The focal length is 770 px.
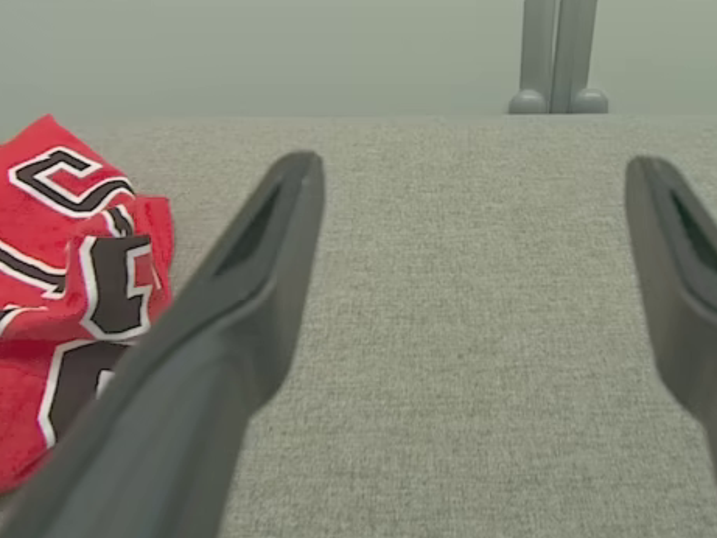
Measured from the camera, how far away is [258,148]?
0.426m

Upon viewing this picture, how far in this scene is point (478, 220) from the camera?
13.60 inches

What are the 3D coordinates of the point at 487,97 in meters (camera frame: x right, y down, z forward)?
(0.135, -0.178, 0.766)

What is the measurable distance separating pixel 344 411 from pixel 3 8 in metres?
0.634

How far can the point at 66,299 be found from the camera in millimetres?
246

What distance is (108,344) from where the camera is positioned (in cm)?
26.5

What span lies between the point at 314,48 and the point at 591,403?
0.563 metres

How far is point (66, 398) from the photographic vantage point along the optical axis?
253 mm

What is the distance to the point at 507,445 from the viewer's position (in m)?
0.250

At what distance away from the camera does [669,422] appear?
0.251 metres

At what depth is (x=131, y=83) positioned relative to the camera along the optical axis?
2.517 ft

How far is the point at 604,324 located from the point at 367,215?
12.2 centimetres

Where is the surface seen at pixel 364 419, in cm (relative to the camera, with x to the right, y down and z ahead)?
(0.3, 4.9, 26.4)

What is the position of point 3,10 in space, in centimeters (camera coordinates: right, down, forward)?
(-33.3, -24.5, 72.3)

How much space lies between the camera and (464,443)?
0.253 metres

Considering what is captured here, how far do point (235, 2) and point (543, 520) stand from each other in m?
0.608
